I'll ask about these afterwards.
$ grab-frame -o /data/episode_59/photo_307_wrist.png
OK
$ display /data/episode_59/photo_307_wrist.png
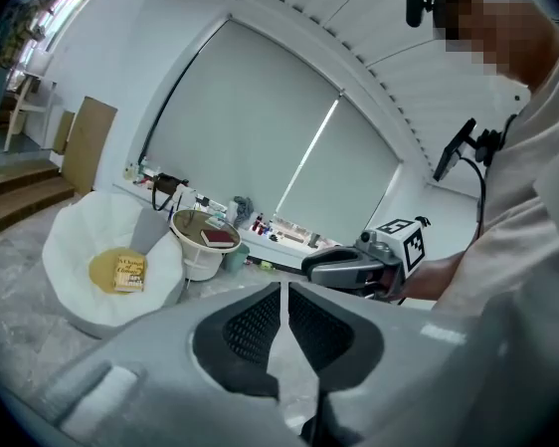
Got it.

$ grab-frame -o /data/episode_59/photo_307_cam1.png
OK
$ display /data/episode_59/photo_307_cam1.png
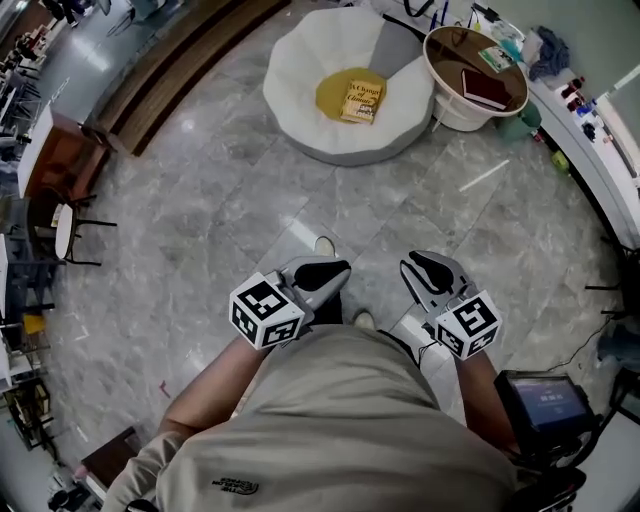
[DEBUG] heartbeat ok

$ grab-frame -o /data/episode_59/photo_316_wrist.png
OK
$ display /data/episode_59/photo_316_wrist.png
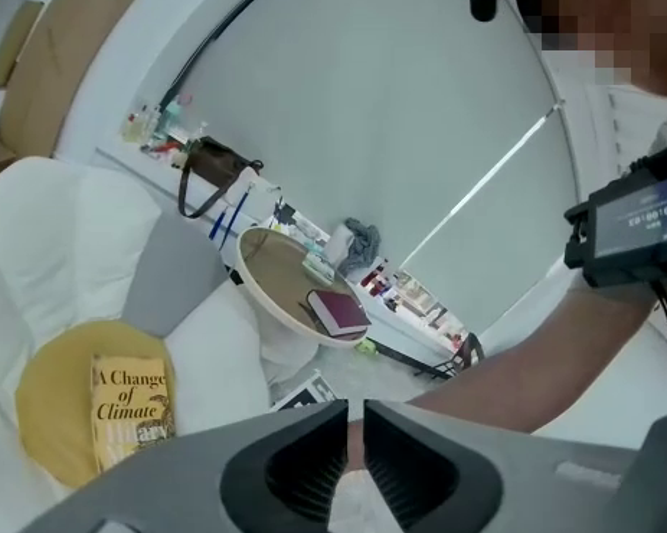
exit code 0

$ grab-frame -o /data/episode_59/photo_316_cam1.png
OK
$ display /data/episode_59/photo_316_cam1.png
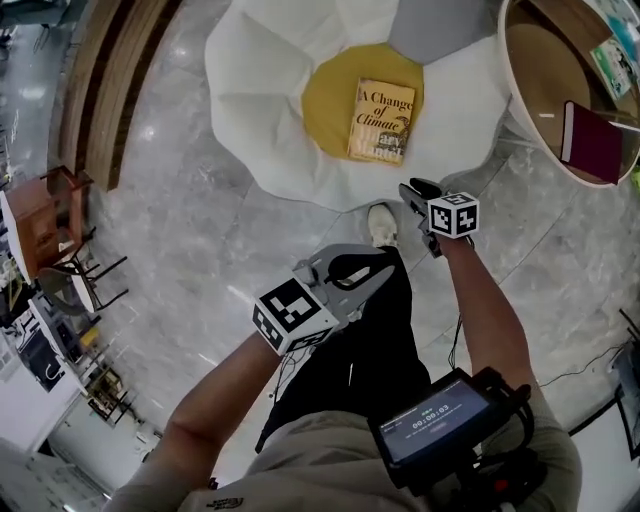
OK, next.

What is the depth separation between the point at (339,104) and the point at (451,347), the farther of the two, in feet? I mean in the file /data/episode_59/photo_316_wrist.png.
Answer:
2.8ft.
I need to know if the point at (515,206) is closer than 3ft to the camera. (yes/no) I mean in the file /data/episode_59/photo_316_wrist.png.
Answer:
No.
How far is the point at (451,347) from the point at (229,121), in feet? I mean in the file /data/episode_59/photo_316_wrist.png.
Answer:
8.2ft.
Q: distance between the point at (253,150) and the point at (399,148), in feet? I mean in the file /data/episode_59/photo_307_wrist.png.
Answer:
8.1ft.
